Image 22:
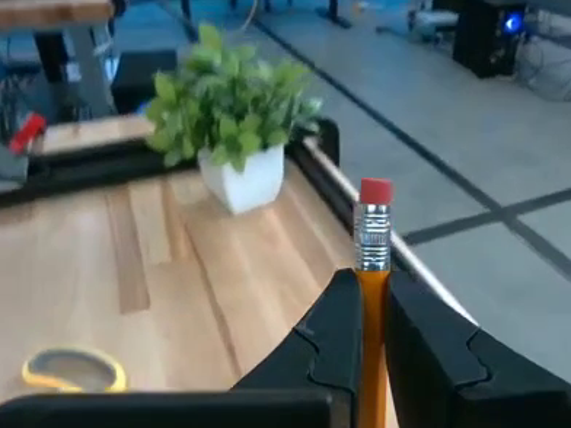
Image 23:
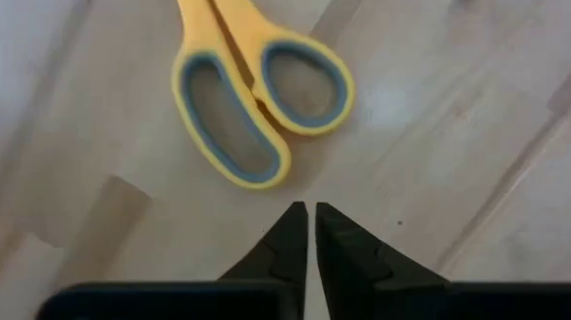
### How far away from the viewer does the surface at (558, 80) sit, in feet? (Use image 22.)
It's 9.7 feet away.

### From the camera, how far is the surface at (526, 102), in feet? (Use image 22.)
The depth is 9.1 feet.

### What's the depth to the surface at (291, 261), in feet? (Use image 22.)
About 1.4 feet from the camera.

